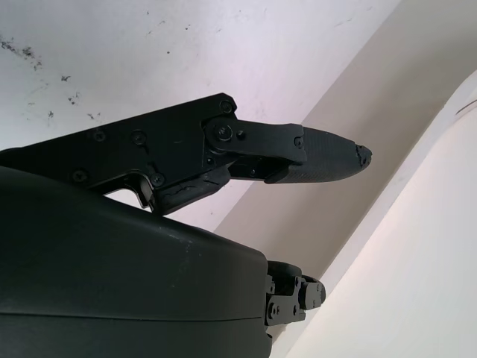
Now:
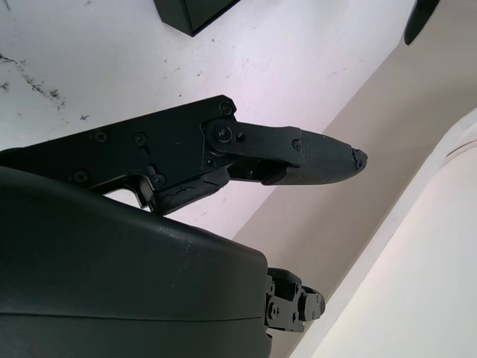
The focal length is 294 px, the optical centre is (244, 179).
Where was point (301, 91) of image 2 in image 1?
[301, 46]
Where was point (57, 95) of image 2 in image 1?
[31, 53]
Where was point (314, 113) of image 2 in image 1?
[316, 71]
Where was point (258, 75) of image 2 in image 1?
[253, 29]
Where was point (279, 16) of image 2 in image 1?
out of view
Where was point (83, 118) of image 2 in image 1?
[64, 79]
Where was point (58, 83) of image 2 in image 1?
[30, 40]
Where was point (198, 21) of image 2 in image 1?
out of view
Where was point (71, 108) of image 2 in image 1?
[50, 68]
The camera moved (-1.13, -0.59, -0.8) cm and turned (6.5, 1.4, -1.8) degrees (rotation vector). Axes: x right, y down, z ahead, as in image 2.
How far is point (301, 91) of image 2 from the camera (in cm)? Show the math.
Match in image 1: (301, 46)
Lens distortion: small
With the camera's turn undone = (301, 46) rotated by (-6.5, -1.4, 1.8) degrees = (295, 86)
Shift in x = 295 − 301 = -6 px, too small to triangulate
Depth ≈ 52.4 cm
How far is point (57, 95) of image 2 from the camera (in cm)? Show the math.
Match in image 1: (31, 53)
Lens distortion: small
With the camera's turn undone = (31, 53) rotated by (-6.5, -1.4, 1.8) degrees = (33, 83)
Shift in x = 33 − 57 = -24 px
Pixels from centre = 33 − 244 = -211 px
Depth = (focal length × move right − pixels from centre × move ahead) / shift = (294 × (-1.13) − (-211) × (-0.8)) / (-24) = (-332.22 − 168.8) / (-24) = -501.02 / (-24) = 20.9 cm
